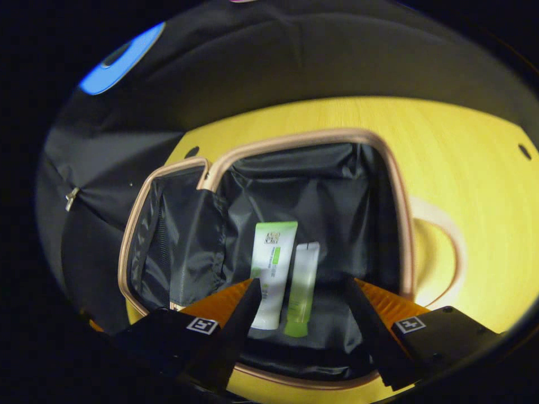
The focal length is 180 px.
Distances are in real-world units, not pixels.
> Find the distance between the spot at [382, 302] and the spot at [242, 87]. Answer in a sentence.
The segment joining the spot at [382, 302] and the spot at [242, 87] has a length of 42.2 cm.
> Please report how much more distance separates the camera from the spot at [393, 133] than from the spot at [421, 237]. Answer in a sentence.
How much farther the spot at [393, 133] is than the spot at [421, 237] from the camera: 7.7 cm.
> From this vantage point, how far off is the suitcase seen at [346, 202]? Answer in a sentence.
Relative to the camera, the suitcase seen at [346, 202] sits at a depth of 19.9 cm.
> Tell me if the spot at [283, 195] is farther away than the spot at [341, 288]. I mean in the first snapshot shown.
yes
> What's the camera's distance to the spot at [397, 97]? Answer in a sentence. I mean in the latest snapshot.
In camera coordinates, the spot at [397, 97] has a depth of 24.3 cm.
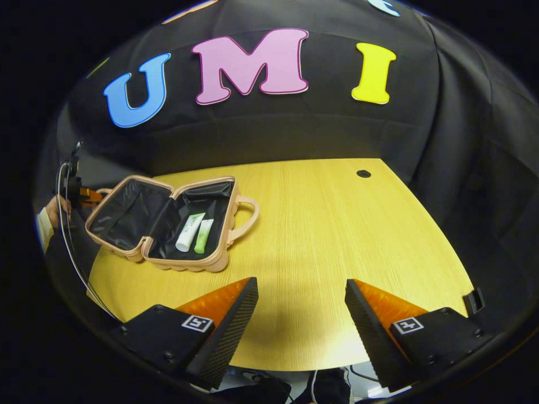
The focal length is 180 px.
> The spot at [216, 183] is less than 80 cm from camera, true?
yes
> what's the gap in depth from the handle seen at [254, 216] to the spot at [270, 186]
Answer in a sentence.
The spot at [270, 186] is farther from the camera than the handle seen at [254, 216] by 18.6 cm.
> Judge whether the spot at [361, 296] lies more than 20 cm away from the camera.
no
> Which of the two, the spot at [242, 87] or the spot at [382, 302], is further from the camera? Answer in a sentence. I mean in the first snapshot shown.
Seen from the camera, of the spot at [242, 87] and the spot at [382, 302] the further one is the spot at [242, 87].
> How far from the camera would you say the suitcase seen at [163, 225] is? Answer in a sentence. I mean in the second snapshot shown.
The suitcase seen at [163, 225] appears at a camera distance of 44.3 cm.
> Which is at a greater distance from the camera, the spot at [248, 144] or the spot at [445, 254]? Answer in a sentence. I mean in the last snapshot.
Comparing how far the spot at [248, 144] and the spot at [445, 254] are from the camera, the farther is the spot at [248, 144].
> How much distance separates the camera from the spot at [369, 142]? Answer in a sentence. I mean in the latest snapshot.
The estimated depth of the spot at [369, 142] from the camera is 61.3 cm.
